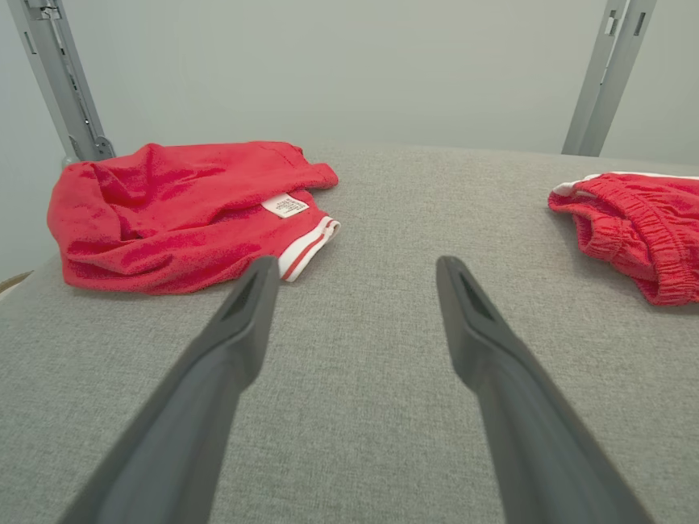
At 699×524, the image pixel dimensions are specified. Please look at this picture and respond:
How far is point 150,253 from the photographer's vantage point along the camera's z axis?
0.855ft

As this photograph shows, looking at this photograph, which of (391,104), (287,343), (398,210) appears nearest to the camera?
(287,343)

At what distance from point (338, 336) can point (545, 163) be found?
0.336m

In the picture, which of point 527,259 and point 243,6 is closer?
point 527,259

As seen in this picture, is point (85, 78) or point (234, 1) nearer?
point (234, 1)

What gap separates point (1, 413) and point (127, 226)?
13.0 cm

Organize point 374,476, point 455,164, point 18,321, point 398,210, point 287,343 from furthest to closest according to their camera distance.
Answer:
point 455,164 → point 398,210 → point 18,321 → point 287,343 → point 374,476

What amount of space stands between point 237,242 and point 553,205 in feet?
0.825

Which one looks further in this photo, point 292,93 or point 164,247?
point 292,93

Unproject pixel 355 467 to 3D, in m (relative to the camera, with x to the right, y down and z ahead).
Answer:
(0.003, 0.095, 0.185)

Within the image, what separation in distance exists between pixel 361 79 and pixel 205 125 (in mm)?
341

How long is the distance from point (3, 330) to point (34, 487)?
127 mm

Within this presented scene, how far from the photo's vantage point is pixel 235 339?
3.03 inches

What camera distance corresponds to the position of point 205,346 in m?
0.075

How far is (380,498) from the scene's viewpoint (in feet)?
0.578

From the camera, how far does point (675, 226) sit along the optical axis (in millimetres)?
243

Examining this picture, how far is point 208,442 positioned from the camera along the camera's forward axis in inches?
2.64

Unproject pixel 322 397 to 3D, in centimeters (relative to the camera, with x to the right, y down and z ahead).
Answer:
(-1.4, 7.1, 20.8)

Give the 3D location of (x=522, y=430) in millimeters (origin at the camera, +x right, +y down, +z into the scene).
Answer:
(28, 28, 66)

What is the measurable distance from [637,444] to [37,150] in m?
0.870

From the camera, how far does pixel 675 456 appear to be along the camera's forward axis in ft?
0.602

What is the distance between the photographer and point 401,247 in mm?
296

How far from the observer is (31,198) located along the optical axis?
25.62 inches
